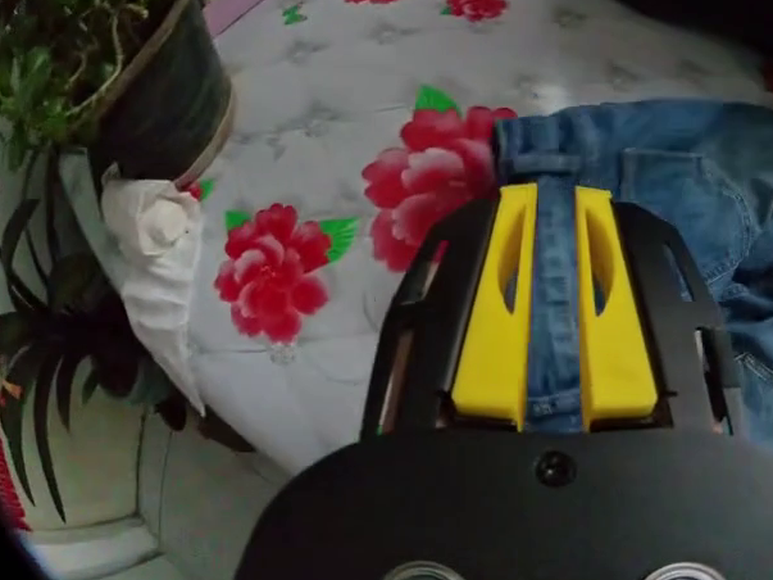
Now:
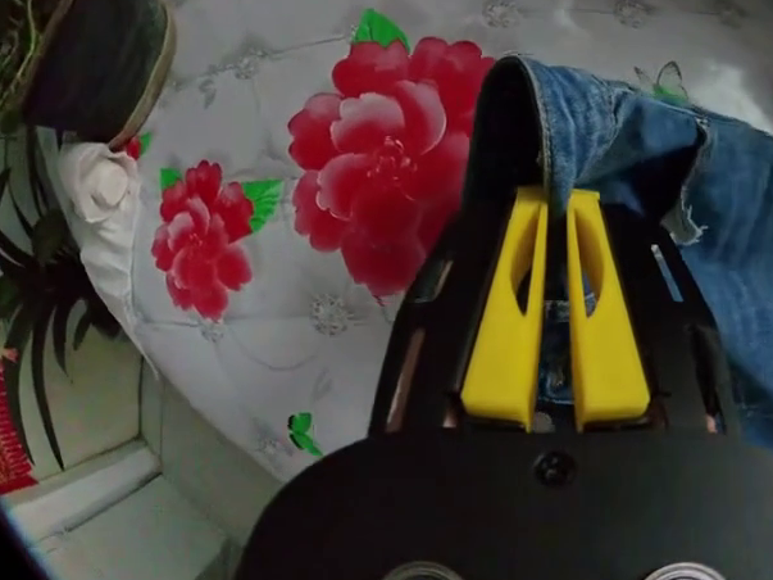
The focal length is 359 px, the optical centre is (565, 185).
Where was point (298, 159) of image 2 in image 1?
[373, 200]
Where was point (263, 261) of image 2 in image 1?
[340, 287]
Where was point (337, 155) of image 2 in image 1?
[410, 196]
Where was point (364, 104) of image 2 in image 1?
[430, 156]
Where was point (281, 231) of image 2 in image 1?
[359, 260]
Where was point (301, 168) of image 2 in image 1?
[377, 207]
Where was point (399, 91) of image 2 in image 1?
[458, 146]
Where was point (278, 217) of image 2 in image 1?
[356, 248]
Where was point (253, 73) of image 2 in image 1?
[323, 132]
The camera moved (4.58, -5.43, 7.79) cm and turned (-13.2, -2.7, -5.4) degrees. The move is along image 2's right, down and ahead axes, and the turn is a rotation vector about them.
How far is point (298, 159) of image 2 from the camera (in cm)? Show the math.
Same point in image 1: (373, 200)
Lens distortion: too large to triangulate
Depth ≈ 23.6 cm
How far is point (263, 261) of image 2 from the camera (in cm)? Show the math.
Same point in image 1: (340, 287)
Lens distortion: too large to triangulate
Depth ≈ 21.8 cm
